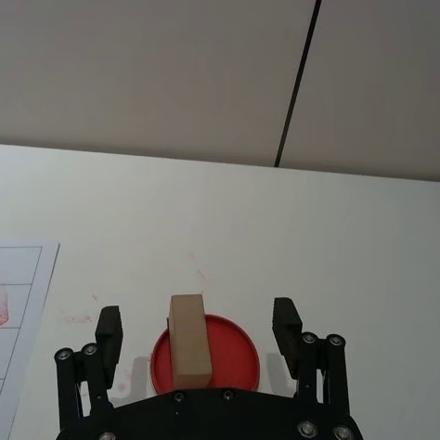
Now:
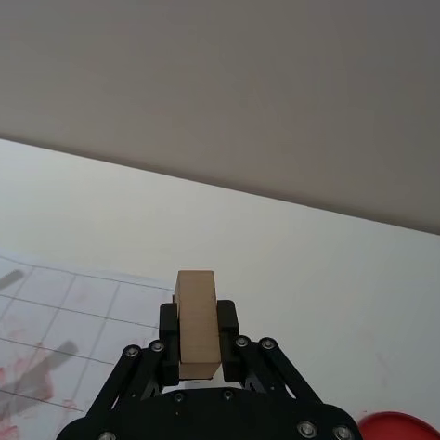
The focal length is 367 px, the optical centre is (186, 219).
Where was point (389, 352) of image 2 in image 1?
[209, 268]
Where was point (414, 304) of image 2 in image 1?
[233, 225]
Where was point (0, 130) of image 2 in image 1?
out of view
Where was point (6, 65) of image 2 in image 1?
out of view
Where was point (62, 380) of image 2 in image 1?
out of view
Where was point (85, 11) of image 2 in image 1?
out of view
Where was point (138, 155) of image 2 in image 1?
out of view
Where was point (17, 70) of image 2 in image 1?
out of view
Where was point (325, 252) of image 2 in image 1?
[155, 193]
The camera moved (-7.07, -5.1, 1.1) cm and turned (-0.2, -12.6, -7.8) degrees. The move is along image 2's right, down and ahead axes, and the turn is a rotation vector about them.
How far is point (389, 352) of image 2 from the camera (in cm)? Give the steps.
Match in image 1: (209, 268)
Lens distortion: small
Corrected for the turn = (209, 268) rotated by (0.2, 12.6, 7.8) degrees = (285, 277)
Disparity in x = 285 - 389 = -104 px
Pixels from centre = 285 - 186 = 99 px
Depth = (focal length * move right - pixels from centre * move ahead) / disparity = (367 * (-7.07) - 99 * 1.1) / (-104) = (-2594.69 - 108.9) / (-104) = -2703.59 / (-104) = 26.0 cm
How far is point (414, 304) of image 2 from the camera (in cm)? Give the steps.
Match in image 1: (233, 225)
Lens distortion: small
Corrected for the turn = (233, 225) rotated by (0.2, 12.6, 7.8) degrees = (317, 236)
Disparity in x = 317 - 414 = -97 px
Pixels from centre = 317 - 186 = 131 px
Depth = (focal length * move right - pixels from centre * move ahead) / disparity = (367 * (-7.07) - 131 * 1.1) / (-97) = (-2594.69 - 144.1) / (-97) = -2738.79 / (-97) = 28.2 cm
